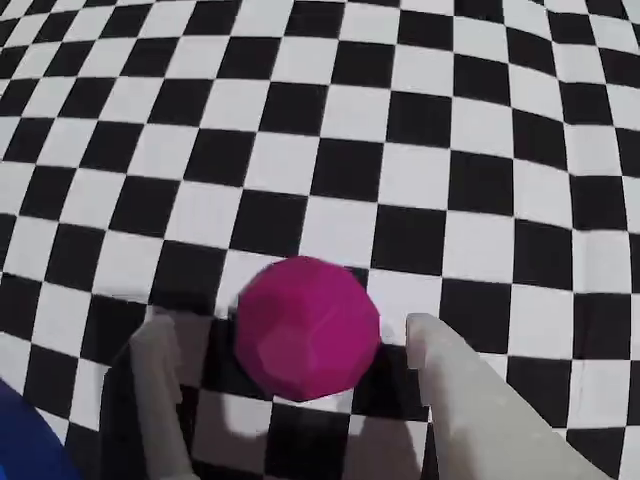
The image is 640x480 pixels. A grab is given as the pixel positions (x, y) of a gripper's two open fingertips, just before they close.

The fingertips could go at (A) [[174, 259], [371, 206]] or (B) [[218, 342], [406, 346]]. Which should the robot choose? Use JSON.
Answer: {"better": "B", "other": "misses"}

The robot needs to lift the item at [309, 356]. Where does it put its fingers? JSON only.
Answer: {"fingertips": [[206, 377], [413, 307]]}

